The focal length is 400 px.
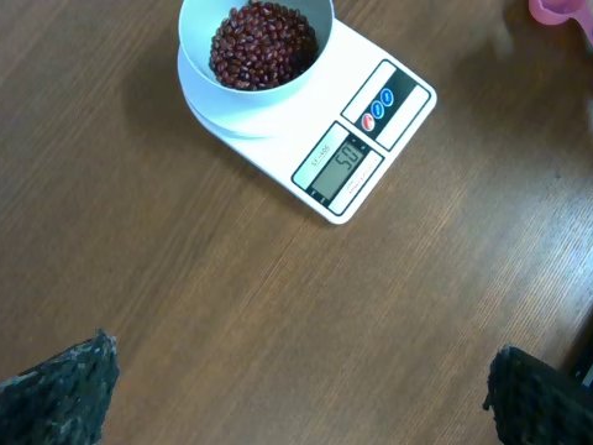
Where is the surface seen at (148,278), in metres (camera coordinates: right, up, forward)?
(-0.135, -0.051, 0.371)

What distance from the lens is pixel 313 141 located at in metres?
0.35

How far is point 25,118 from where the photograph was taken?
0.41 metres

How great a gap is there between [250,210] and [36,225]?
20.7 centimetres

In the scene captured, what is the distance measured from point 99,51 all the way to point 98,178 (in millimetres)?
135

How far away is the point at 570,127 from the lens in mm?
358

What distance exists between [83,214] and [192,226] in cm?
10.7

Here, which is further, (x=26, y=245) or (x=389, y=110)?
(x=26, y=245)

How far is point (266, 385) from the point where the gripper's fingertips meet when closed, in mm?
275

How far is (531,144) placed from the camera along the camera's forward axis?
0.36 m

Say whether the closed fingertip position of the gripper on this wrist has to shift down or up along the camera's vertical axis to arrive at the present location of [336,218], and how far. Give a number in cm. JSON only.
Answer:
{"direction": "up", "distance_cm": 3.8}

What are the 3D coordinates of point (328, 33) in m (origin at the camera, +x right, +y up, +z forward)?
(0.025, 0.147, 0.312)

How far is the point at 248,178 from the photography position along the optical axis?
37.7cm

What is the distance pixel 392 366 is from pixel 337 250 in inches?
4.32

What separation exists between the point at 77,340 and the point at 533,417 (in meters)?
0.39

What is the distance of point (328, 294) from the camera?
35.4 cm

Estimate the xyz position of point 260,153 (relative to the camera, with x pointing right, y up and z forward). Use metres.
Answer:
(-0.032, 0.060, 0.354)

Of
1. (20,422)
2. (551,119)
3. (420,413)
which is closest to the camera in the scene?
(20,422)

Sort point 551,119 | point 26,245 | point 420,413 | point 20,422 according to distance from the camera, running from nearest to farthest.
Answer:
point 20,422, point 420,413, point 551,119, point 26,245

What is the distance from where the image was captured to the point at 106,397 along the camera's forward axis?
0.09 m

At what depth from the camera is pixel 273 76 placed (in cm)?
33.5

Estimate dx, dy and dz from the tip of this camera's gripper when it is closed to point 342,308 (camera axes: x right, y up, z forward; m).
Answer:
(0.039, -0.041, 0.256)

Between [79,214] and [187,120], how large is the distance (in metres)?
0.14

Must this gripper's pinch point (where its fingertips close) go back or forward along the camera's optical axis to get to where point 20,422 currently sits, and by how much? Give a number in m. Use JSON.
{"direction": "back", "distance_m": 0.029}

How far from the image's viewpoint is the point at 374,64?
0.36 m

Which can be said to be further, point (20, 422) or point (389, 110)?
point (389, 110)

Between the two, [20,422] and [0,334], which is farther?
[0,334]
